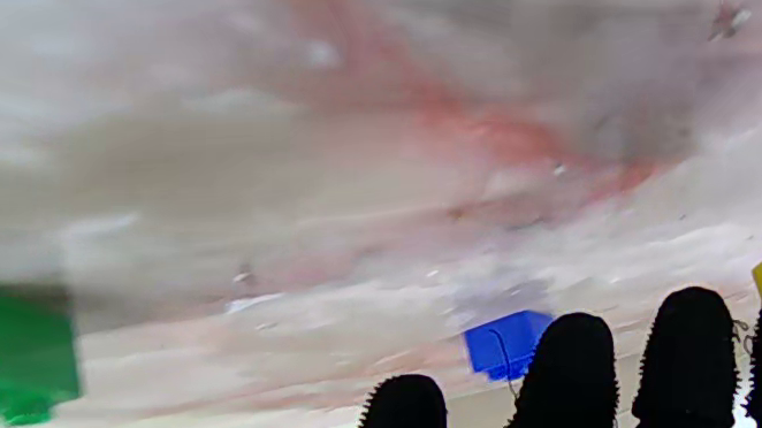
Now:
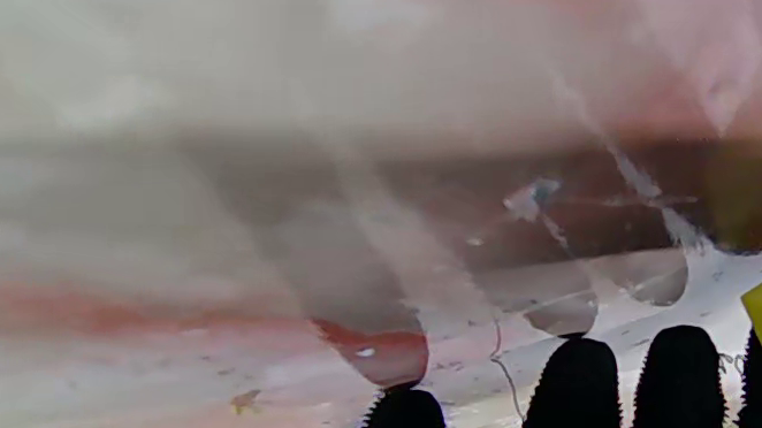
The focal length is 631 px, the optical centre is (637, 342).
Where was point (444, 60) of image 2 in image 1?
out of view
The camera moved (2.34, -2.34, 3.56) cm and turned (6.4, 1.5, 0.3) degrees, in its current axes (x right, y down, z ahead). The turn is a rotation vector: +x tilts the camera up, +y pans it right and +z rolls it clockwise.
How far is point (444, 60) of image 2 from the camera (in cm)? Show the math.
Same point in image 1: out of view, so can't triangulate
Depth by eye ≈ 5.1 cm
